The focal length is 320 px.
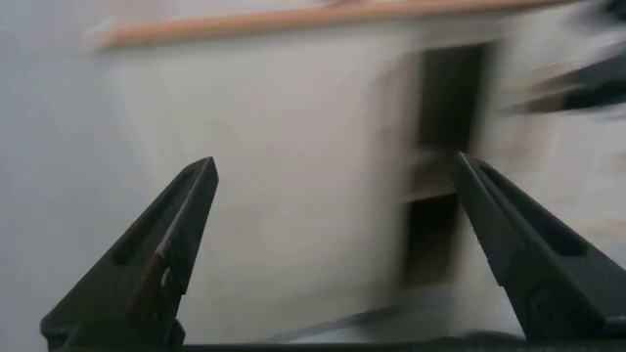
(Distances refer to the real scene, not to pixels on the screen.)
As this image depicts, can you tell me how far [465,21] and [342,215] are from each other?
0.380 m

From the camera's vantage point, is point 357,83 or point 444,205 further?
point 444,205

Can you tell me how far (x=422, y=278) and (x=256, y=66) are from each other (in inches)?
24.80

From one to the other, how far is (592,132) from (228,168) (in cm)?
75.0

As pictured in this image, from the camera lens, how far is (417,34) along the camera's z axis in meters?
0.470

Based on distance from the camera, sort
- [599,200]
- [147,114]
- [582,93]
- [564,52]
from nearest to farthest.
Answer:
[582,93]
[147,114]
[564,52]
[599,200]

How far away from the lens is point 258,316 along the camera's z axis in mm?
700

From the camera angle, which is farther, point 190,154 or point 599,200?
point 599,200

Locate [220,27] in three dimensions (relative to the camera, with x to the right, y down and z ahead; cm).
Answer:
(-11.4, -19.0, 39.9)

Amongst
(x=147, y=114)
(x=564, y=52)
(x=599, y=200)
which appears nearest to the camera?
(x=147, y=114)

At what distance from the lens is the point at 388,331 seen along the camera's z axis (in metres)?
0.831

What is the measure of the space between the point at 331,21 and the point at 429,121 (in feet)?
0.826

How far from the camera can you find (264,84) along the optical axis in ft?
1.476

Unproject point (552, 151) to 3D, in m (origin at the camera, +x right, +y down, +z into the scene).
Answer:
(0.513, -0.061, 0.674)

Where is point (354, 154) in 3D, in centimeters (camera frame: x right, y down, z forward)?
(7.4, -4.3, 55.4)

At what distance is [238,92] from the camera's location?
445 mm

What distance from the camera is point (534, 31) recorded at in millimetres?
523

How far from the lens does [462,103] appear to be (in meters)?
0.560

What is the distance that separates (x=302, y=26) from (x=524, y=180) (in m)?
0.588

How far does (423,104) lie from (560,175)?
1.423ft

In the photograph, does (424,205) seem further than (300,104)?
Yes

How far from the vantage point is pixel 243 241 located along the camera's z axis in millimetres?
587

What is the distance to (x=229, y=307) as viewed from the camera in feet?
2.177
